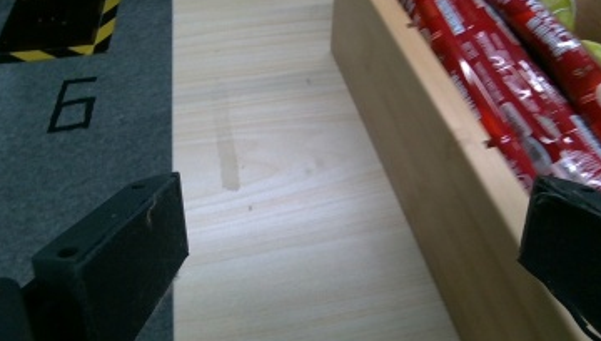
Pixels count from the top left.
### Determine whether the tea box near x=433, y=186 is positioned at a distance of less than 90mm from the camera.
No.

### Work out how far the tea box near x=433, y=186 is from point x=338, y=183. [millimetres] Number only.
62

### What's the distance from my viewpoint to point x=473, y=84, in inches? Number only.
5.5

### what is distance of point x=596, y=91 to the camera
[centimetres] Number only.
13.0

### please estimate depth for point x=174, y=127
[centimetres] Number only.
22.9

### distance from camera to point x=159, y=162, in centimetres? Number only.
93.5

